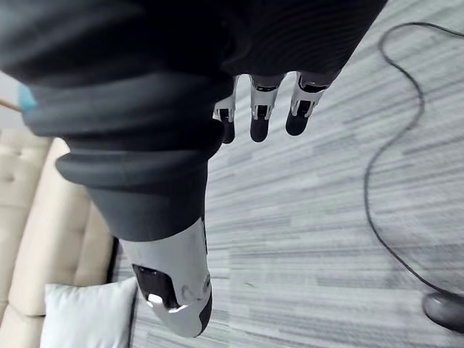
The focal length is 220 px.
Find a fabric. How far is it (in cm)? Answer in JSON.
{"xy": [89, 317], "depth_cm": 99.4}
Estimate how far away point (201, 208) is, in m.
0.071
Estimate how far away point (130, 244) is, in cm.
6.6
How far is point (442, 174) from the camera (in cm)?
48.9
